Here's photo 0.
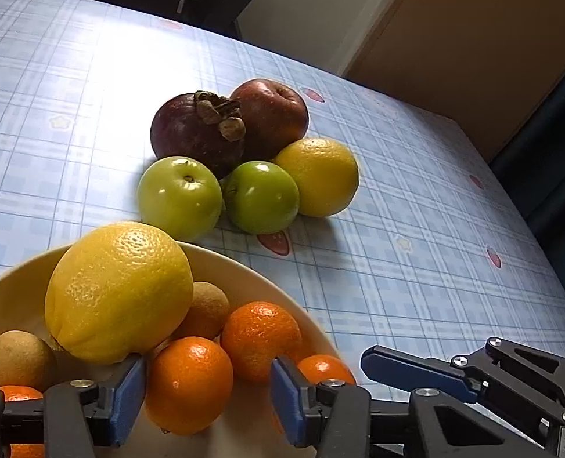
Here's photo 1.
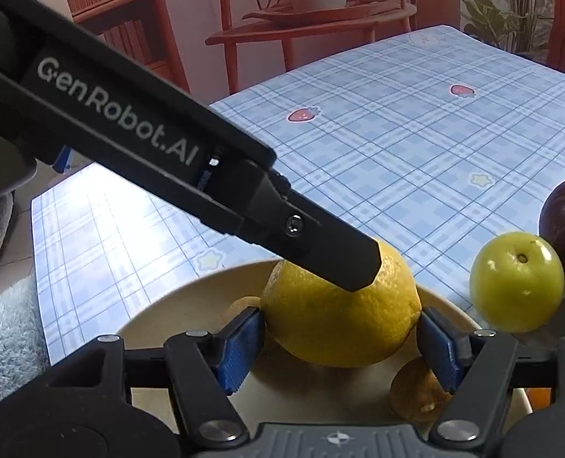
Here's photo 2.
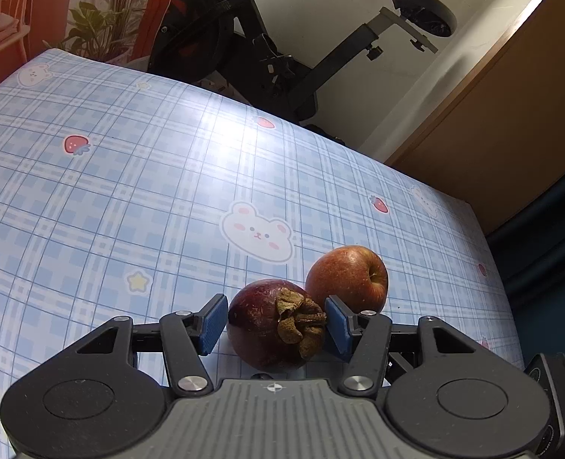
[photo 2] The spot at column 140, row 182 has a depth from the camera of 0.210 m.
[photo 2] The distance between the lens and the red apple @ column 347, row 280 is 0.183 m.
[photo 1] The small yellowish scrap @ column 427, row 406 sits 0.129 m from the camera.
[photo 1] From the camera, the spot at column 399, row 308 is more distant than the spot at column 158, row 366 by 0.037 m.
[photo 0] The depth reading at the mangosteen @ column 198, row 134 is 0.247 m.
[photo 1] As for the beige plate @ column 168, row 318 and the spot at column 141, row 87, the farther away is the beige plate @ column 168, row 318.
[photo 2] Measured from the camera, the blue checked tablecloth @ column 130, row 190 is 0.202 m away.
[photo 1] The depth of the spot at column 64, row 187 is 0.361 m.
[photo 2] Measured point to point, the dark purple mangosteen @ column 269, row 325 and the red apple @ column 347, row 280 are 0.065 m apart.
